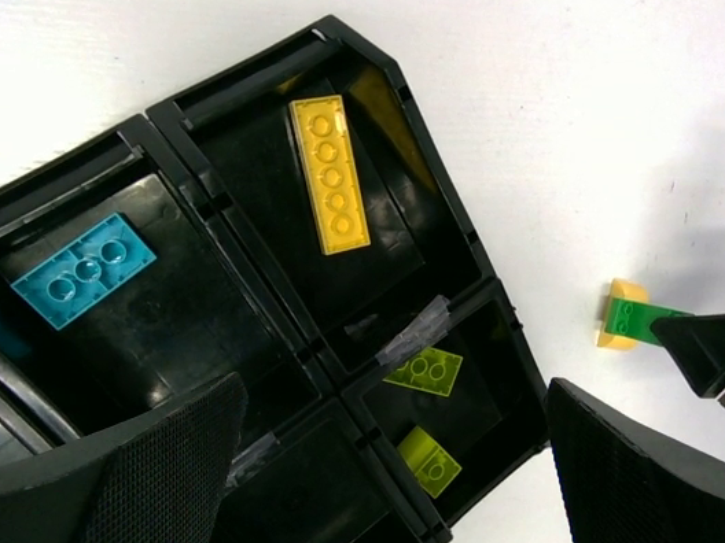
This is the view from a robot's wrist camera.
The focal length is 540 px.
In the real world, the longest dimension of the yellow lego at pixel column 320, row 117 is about 9.4 cm.
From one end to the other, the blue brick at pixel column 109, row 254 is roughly 6.3 cm.
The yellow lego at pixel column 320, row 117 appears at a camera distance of 32.8 cm.
